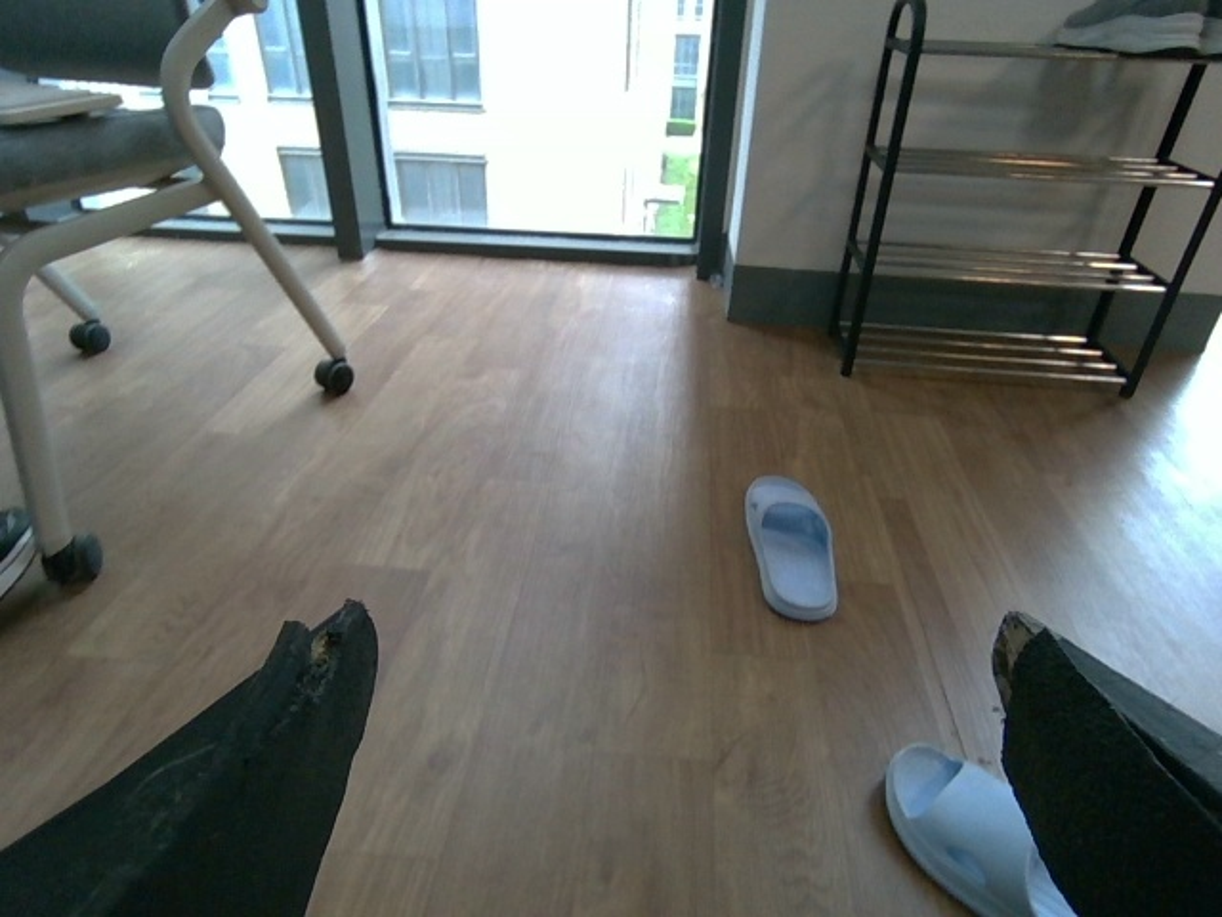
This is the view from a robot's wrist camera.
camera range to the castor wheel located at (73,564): 81.5 cm
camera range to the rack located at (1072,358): 142.5 cm
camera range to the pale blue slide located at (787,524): 93.1 cm
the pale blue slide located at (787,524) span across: 9.5 cm
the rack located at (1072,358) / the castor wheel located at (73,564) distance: 160.5 cm
